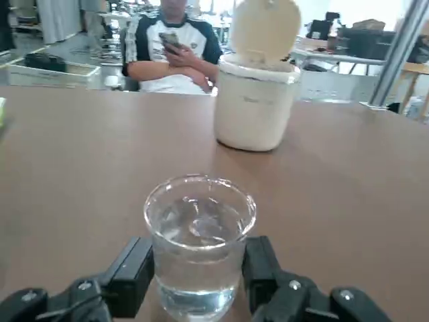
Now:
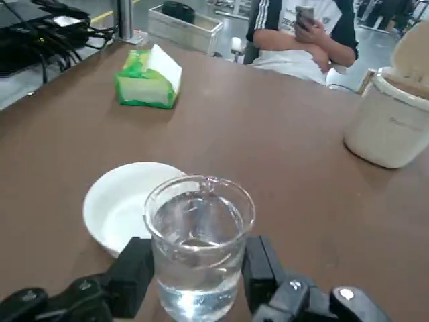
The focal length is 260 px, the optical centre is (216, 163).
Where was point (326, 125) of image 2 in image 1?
[196, 127]
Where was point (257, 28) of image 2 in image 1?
[129, 62]
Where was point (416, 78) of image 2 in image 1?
[259, 60]
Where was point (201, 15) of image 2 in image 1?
[73, 63]
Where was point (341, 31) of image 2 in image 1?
[210, 53]
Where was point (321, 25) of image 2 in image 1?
[189, 49]
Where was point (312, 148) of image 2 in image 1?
[181, 151]
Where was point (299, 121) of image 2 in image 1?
[166, 128]
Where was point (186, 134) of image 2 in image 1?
[2, 172]
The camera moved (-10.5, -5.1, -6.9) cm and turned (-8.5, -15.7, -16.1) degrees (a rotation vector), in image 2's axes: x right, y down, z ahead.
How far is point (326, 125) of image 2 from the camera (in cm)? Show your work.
Match in image 1: (196, 127)
Lens distortion: small
Corrected for the turn = (196, 127) rotated by (8.5, 15.7, 16.1) degrees = (285, 91)
Shift in x = 285 - 326 = -41 px
Pixels from centre = 285 - 216 = 69 px
Depth = (focal length * move right - pixels from centre * move ahead) / shift = (260 * (-10.5) - 69 * (-6.9)) / (-41) = (-2730 - (-476.1)) / (-41) = -2253.9 / (-41) = 55.0 cm
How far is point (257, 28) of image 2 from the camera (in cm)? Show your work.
Match in image 1: (129, 62)
Lens distortion: small
Corrected for the turn = (129, 62) rotated by (8.5, 15.7, 16.1) degrees = (236, 8)
Shift in x = 236 - 257 = -21 px
Pixels from centre = 236 - 216 = 20 px
Depth = (focal length * move right - pixels from centre * move ahead) / shift = (260 * (-10.5) - 20 * (-6.9)) / (-21) = (-2730 - (-138)) / (-21) = -2592 / (-21) = 123.4 cm
